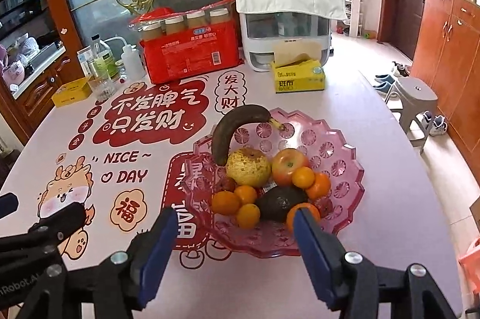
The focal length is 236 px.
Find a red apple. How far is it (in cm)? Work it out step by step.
Position in the image: (289, 165)
Endpoints: (274, 181), (299, 151)
Size in pixels = sqrt((299 - 274)**2 + (181 - 151)**2) = 39 px
True size ~ 6.3 cm
Distance = focal length * true size / size in pixels = 236 * 6.3 / 39 = 38.1 cm
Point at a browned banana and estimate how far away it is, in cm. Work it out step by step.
Position in the image: (230, 124)
Endpoints: (211, 151), (264, 107)
Size in pixels = sqrt((264 - 211)**2 + (151 - 107)**2) = 69 px
True size ~ 12.3 cm
Distance = focal length * true size / size in pixels = 236 * 12.3 / 69 = 42.1 cm
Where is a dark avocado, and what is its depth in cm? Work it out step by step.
Position in the image: (279, 203)
Endpoints: (261, 218), (297, 187)
Size in pixels = sqrt((297 - 261)**2 + (218 - 187)**2) = 48 px
True size ~ 7.1 cm
Distance = focal length * true size / size in pixels = 236 * 7.1 / 48 = 34.9 cm
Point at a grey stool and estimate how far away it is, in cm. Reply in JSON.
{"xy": [416, 101], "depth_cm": 102.9}
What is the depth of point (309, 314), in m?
0.251
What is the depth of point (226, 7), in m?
0.608
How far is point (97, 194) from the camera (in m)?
0.432
